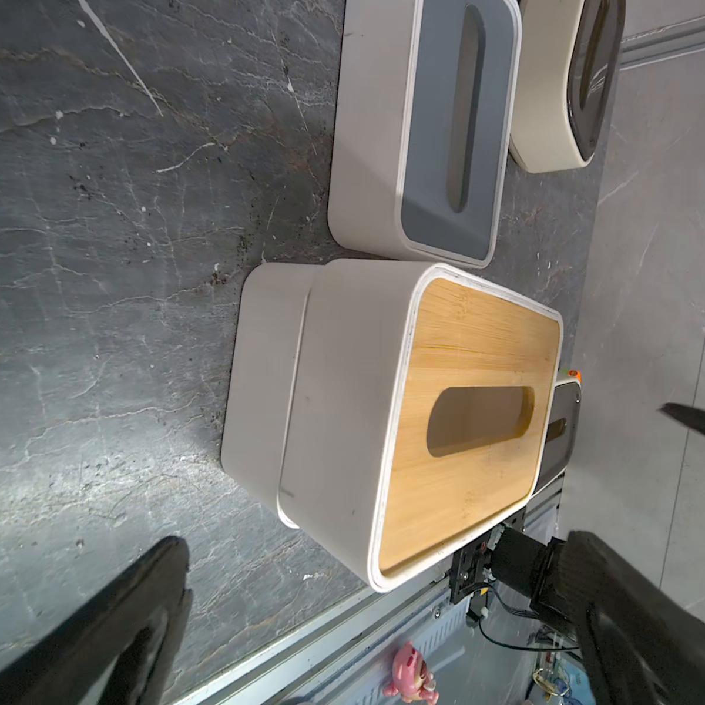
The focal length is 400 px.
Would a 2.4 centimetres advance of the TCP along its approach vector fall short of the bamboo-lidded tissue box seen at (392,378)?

Yes.

